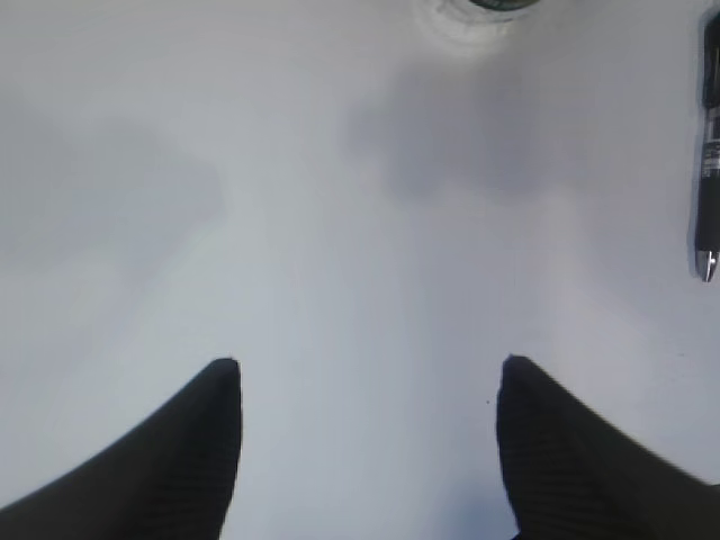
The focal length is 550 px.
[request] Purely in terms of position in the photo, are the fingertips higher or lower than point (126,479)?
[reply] higher
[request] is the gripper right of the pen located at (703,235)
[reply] no
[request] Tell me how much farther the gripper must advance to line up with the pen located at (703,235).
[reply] 6.8 in
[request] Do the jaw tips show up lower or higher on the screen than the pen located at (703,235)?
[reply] lower
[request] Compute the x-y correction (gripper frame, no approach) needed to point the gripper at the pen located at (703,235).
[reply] right by 6.9 in, down by 0.9 in
